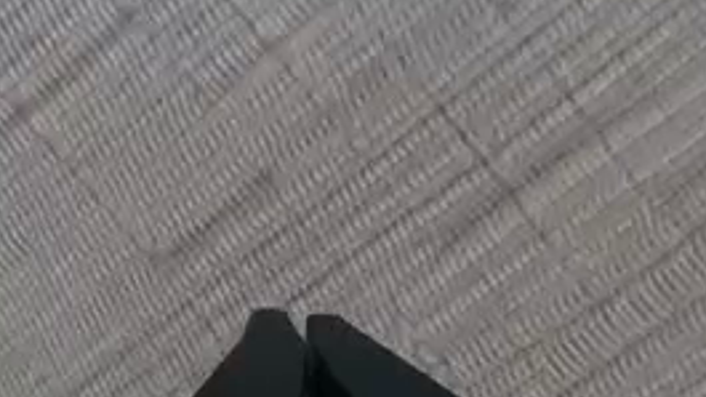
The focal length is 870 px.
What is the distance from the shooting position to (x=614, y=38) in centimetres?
11.8

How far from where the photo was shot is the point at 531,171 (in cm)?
12.2

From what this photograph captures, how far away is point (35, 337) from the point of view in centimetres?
12.8

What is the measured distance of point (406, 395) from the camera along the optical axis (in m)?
0.081

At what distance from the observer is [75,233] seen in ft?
0.408
